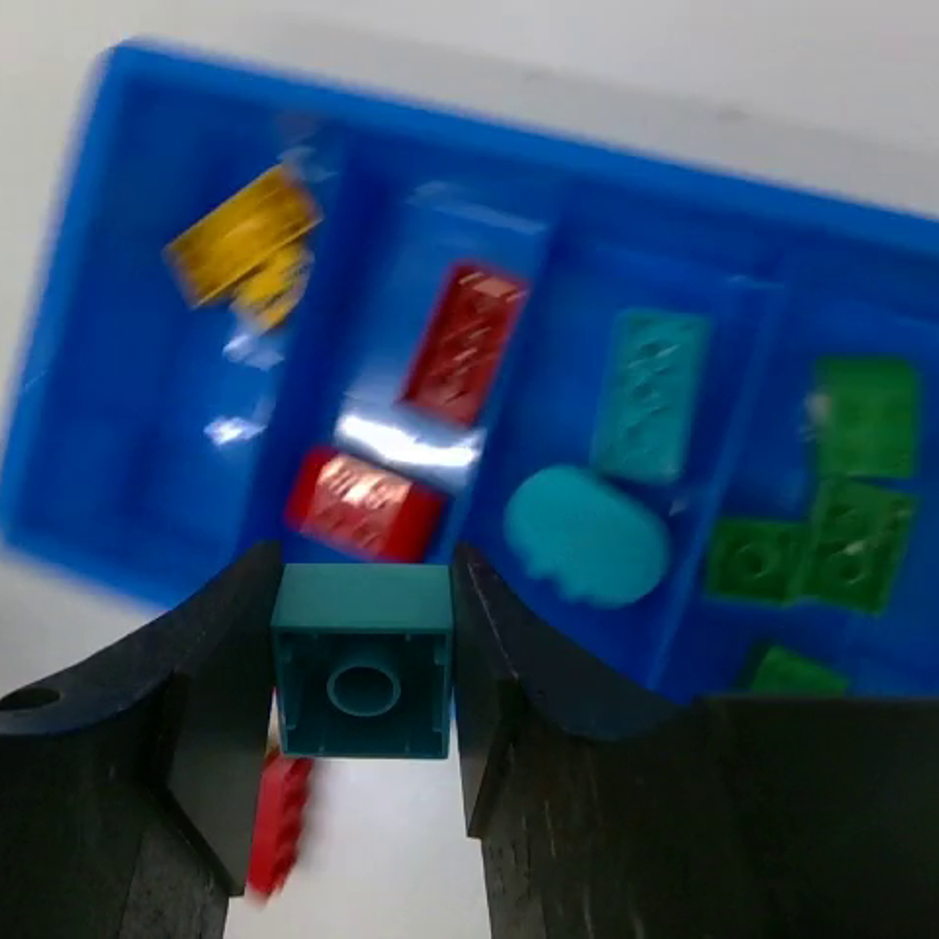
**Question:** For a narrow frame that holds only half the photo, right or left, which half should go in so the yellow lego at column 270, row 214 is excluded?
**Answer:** Right.

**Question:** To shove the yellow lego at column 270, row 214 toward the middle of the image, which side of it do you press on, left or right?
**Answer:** Left.

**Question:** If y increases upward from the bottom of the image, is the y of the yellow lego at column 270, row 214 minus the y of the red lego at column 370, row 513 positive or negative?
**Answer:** Positive.

